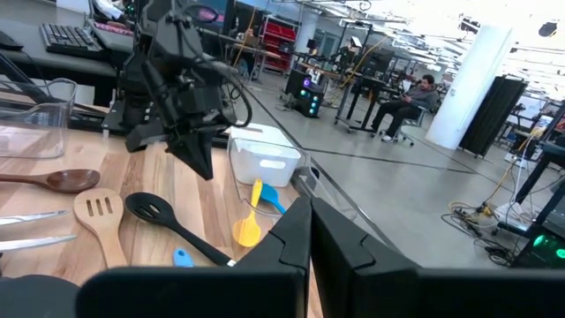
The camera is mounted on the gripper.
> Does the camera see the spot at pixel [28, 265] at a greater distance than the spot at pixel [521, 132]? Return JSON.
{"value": false}
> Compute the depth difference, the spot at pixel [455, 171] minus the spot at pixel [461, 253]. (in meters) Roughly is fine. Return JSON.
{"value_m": 2.3}
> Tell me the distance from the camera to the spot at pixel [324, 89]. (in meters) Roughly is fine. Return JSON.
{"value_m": 5.1}
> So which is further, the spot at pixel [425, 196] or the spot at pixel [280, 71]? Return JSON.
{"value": "spot at pixel [280, 71]"}
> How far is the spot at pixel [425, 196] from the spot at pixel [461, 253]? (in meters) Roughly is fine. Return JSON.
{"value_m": 1.0}
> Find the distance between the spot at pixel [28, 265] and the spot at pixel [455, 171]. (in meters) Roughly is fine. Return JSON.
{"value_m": 5.4}
